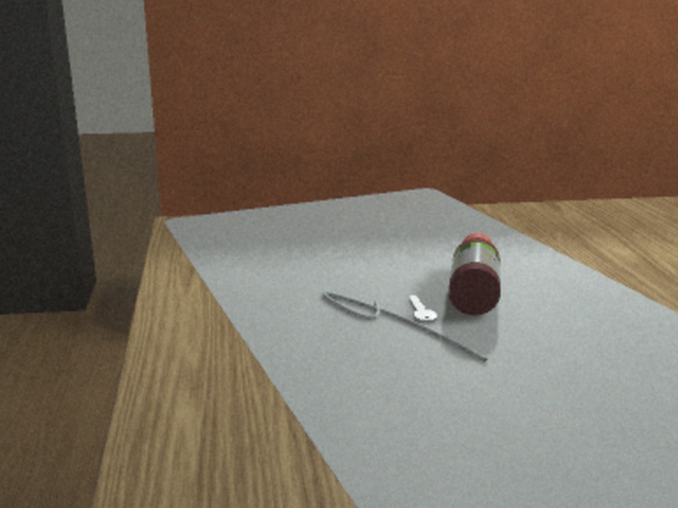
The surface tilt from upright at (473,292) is 0 deg.
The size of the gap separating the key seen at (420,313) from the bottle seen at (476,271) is 16 millimetres.
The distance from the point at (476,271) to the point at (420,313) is 58 millimetres.
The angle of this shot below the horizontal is 21 deg.
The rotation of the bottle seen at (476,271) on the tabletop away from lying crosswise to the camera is 80 deg.
